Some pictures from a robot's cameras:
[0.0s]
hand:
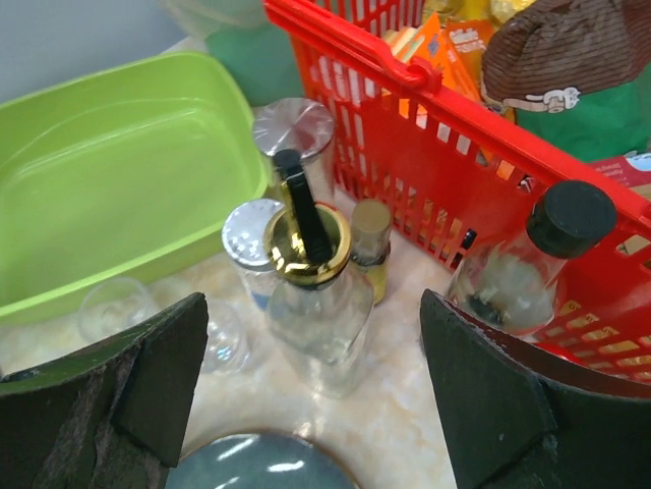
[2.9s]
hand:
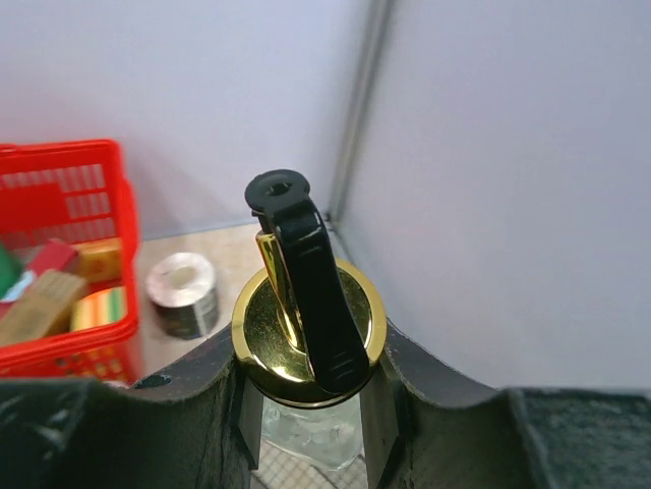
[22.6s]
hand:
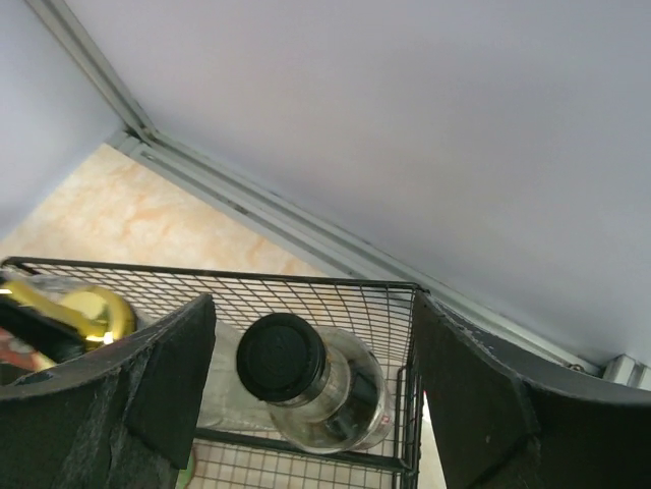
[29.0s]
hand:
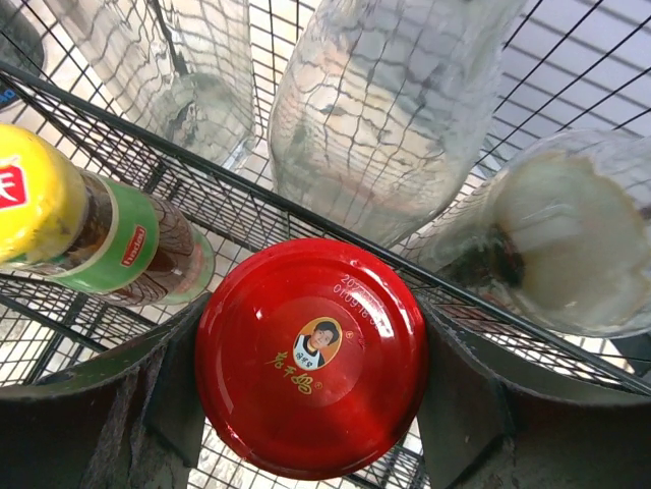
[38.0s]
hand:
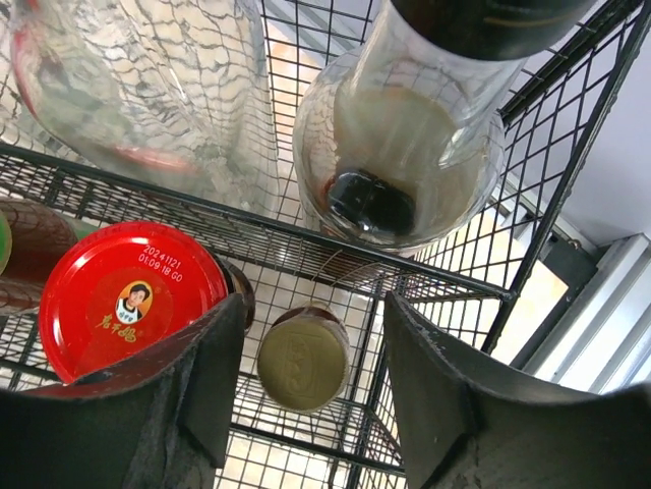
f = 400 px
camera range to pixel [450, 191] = 4.4 in.
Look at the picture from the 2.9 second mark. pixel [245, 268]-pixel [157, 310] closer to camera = Pixel [157, 310].
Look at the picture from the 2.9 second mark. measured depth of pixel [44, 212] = 23.2 in.
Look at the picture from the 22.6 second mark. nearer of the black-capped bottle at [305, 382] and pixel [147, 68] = The black-capped bottle at [305, 382].
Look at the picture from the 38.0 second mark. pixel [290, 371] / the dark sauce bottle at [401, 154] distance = 3.0 in.
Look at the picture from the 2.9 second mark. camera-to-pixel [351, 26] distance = 24.0 in.
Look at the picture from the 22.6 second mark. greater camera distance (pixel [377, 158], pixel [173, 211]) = Pixel [173, 211].
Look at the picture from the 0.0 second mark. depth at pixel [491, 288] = 9.4 in.
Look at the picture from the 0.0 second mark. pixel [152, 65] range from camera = 19.3 in.
